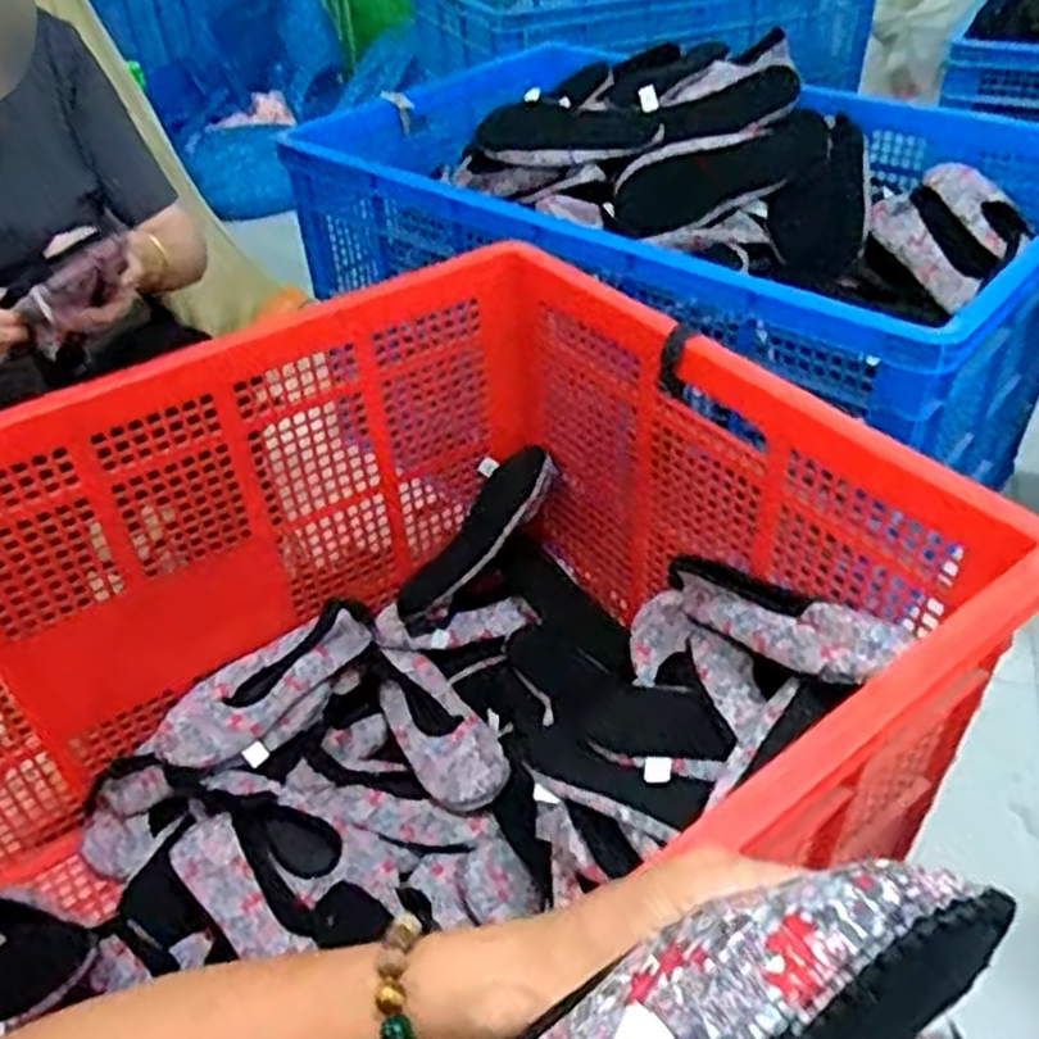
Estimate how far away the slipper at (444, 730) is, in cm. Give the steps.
Opposite edges: (378, 652), (501, 791)
True size across the line of sight ≈ 21.2 cm
Size in the image = √((501 − 378)² + (791 − 652)²) = 186 px
Focal length ≈ 920 px
Distance = focal length × true size / size in the image = 920 × 21.2 / 186 = 104.9 cm
